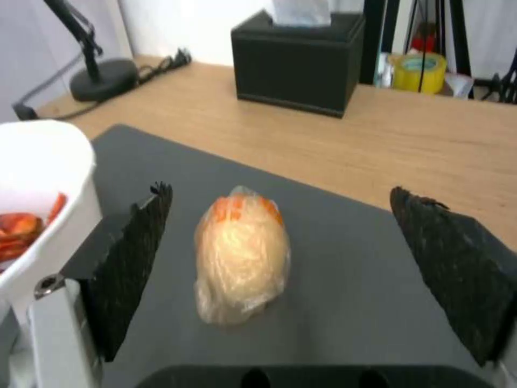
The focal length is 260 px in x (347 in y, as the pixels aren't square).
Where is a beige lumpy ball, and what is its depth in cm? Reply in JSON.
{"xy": [240, 254], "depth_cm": 20.1}
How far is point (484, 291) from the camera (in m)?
0.076
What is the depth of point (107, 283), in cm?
7.5
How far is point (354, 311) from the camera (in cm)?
21.8
